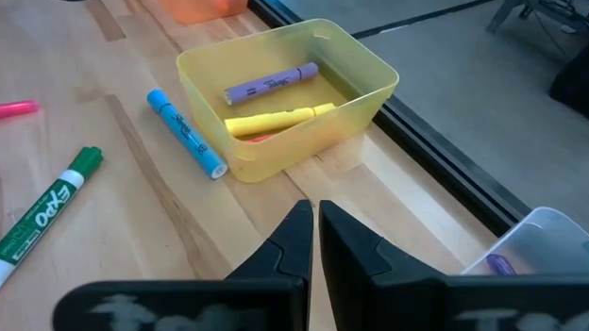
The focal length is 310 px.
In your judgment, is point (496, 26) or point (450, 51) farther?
point (496, 26)

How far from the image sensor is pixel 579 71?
6.248ft

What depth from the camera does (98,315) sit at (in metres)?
0.034

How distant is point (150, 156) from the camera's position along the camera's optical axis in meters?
0.280

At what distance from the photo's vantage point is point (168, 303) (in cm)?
3.4

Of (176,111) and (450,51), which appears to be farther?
(450,51)

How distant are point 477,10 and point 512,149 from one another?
164.2 centimetres

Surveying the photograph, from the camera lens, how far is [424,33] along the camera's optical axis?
225.0cm

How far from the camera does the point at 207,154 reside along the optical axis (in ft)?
0.889

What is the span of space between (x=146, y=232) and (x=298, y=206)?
0.605 feet

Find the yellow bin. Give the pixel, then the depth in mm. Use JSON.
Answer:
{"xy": [285, 91], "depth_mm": 362}

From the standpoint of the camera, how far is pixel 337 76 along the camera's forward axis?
14.50 inches

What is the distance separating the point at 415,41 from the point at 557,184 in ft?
4.098

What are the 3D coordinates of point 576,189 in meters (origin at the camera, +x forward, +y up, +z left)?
(1.526, -0.117, -1.398)

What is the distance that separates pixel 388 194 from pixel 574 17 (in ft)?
9.949

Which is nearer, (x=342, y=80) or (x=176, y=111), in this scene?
(x=176, y=111)

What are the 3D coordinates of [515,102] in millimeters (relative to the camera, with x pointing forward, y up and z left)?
(1905, 393, -1376)

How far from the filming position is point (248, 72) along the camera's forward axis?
0.333 m
